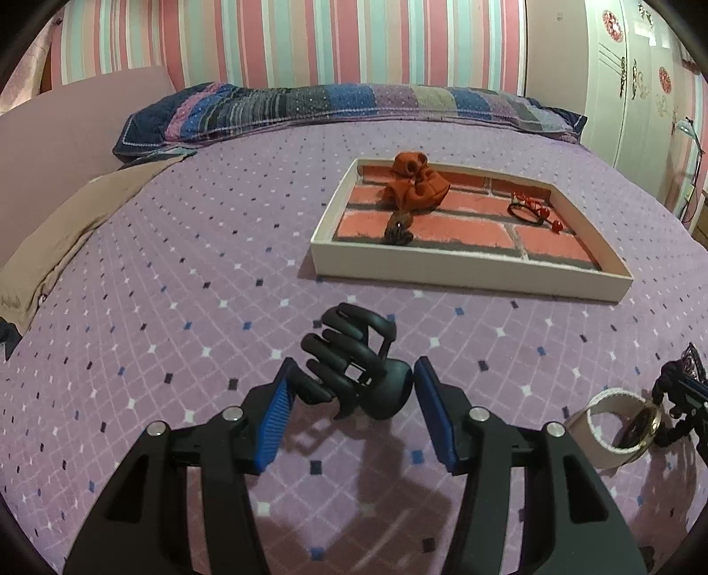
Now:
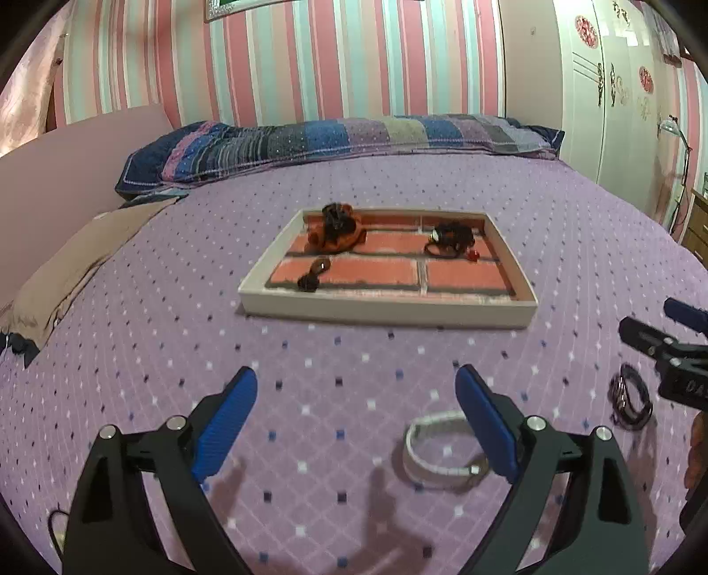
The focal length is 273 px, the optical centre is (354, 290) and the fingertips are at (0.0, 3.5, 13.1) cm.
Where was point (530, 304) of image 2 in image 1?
[627, 278]
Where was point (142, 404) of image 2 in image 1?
[160, 409]
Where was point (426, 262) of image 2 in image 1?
[514, 226]
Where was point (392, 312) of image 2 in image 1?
[509, 275]
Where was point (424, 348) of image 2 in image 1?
[550, 318]
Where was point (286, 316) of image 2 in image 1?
[379, 278]
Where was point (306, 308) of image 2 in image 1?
[409, 268]
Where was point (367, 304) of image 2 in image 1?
[482, 262]
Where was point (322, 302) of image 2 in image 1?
[433, 258]
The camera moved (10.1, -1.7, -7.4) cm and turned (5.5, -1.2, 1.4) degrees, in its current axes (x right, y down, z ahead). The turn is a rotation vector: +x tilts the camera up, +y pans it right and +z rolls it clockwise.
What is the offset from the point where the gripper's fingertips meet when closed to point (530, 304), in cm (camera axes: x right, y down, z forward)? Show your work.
Match in image 1: (627, 278)
Lens distortion: too large to triangulate
Depth ≈ 23.7 cm
Right of the camera ≈ 18.0 cm
Down from the camera ≈ 1.5 cm
Offset = (right, down, depth) − fingertips = (18.0, 1.5, 23.7) − (0.0, 3.5, 13.1) = (18.0, -2.0, 10.6) cm
Between the fingers? no
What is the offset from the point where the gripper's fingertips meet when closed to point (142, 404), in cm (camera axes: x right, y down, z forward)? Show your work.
Match in image 1: (160, 409)
Lens distortion: too large to triangulate
Depth ≈ 19.8 cm
Right of the camera ≈ -21.7 cm
Down from the camera ≈ 11.8 cm
Offset = (right, down, depth) − fingertips = (-21.7, 11.8, 19.8) − (0.0, 3.5, 13.1) = (-21.7, 8.3, 6.7) cm
Between the fingers? no
